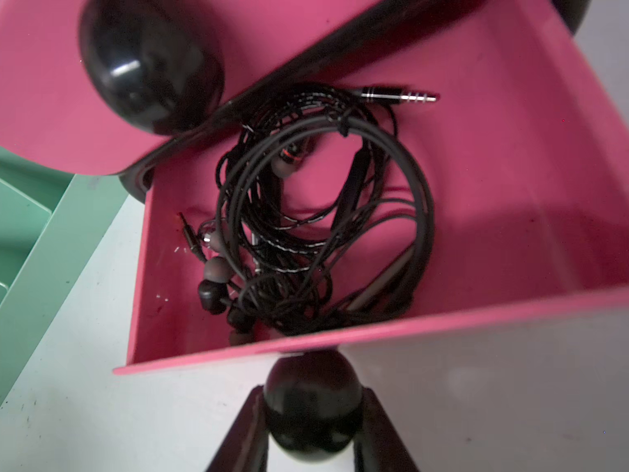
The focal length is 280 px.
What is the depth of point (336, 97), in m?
0.109
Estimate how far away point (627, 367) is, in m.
0.076
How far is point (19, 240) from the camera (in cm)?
27.9
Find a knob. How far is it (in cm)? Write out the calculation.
Pixel: (312, 422)
Endpoints: (264, 408), (362, 401)
Size in pixels = √((362 - 264)² + (408 - 401)²) = 98 px
Real size ≈ 2.9 cm
Distance from the camera = focal length × real size / size in pixels = 280 × 2.9 / 98 = 8.3 cm
